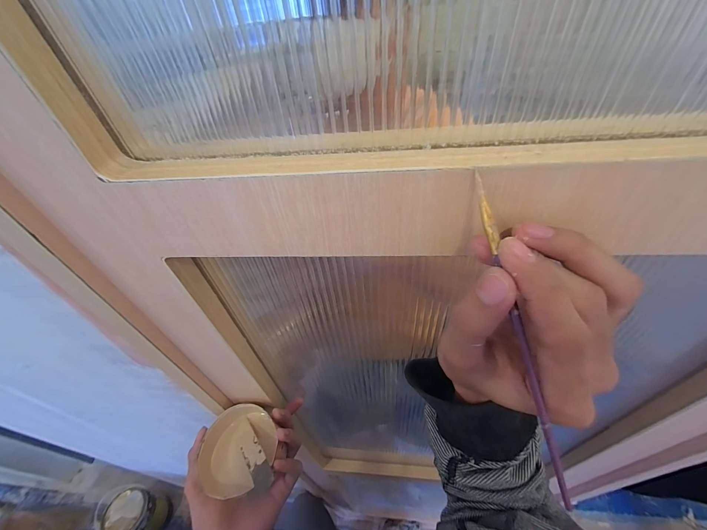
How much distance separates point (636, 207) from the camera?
130 millimetres

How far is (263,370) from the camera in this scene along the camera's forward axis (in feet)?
1.045

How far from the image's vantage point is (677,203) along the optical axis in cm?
12.7

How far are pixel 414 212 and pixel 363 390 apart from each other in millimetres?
934

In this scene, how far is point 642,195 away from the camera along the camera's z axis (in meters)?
0.126

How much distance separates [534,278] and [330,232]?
9.4cm

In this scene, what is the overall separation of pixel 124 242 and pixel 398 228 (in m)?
0.158

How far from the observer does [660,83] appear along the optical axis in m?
0.793

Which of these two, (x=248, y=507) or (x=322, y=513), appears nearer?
(x=248, y=507)

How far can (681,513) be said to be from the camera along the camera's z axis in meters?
1.167

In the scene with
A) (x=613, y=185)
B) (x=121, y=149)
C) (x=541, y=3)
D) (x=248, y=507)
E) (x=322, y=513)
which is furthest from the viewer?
(x=541, y=3)

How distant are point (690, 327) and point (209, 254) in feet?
1.275

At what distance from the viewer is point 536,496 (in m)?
0.289

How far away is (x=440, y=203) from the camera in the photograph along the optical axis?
13.8 cm

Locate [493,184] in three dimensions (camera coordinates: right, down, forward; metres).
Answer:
(0.060, -0.034, 0.128)

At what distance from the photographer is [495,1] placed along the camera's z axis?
3.233 ft

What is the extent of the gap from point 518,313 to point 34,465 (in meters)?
1.880

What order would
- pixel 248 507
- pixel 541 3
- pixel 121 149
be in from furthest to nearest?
pixel 541 3 → pixel 248 507 → pixel 121 149

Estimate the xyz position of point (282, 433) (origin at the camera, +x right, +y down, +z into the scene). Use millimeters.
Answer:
(-75, 177, 312)

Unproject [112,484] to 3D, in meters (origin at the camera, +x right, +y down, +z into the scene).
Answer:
(-1.021, 0.932, 1.264)

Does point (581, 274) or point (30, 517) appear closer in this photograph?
point (581, 274)

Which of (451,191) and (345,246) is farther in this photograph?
(345,246)

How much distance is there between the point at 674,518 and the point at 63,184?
2.004 m
